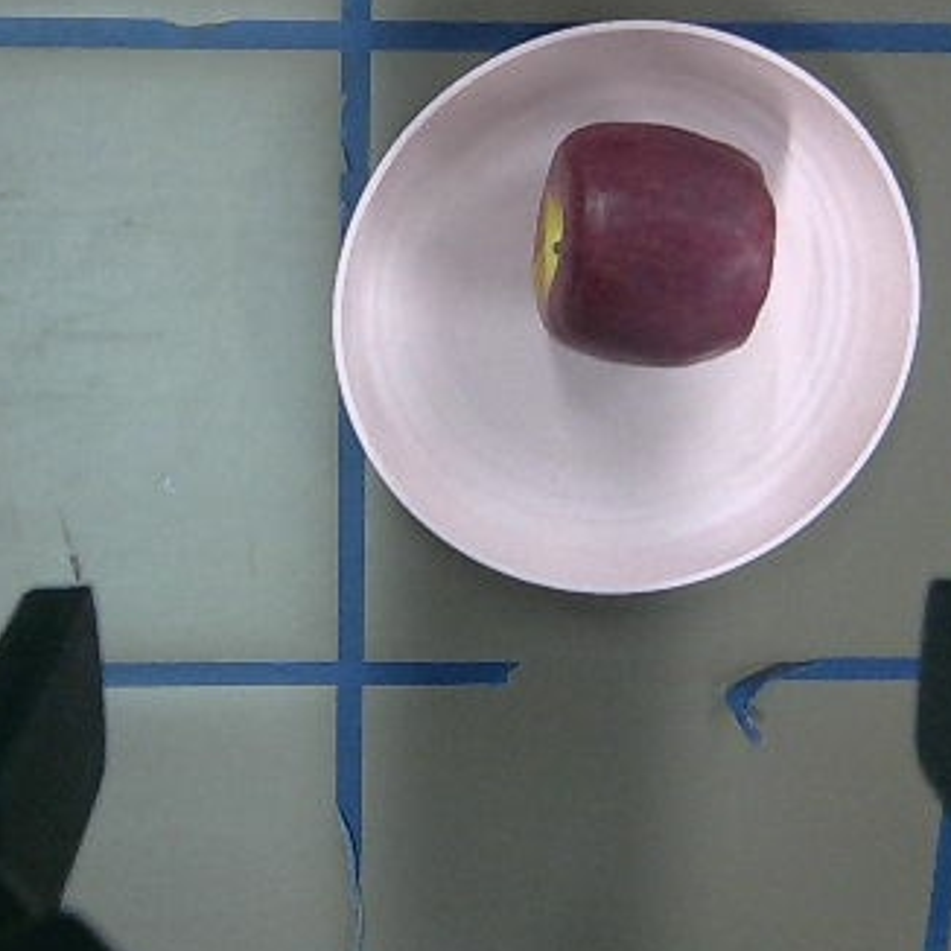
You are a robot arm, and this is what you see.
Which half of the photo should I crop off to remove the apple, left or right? right
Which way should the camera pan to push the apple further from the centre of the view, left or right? left
